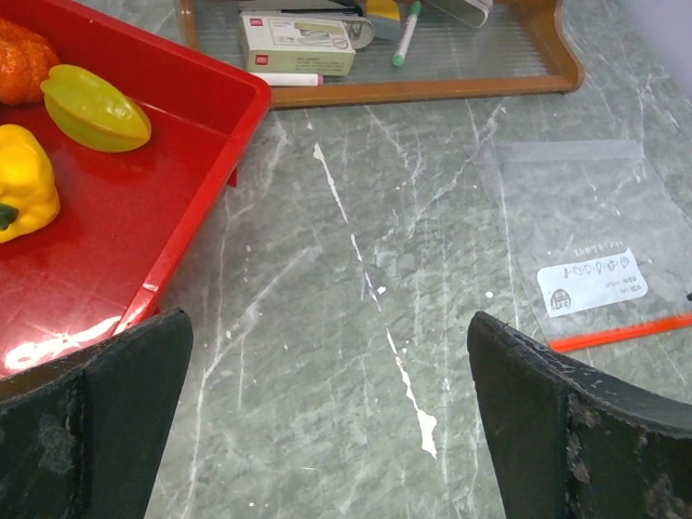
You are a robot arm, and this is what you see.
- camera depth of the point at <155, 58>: 0.42 metres
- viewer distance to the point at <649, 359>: 0.47 metres
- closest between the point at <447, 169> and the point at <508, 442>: The point at <508, 442>
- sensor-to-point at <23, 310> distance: 0.36 metres
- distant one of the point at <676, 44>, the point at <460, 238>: The point at <676, 44>
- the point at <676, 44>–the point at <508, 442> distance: 0.91 metres
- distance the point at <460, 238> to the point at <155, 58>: 0.34 metres
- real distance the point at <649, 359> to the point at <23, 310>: 0.58 metres
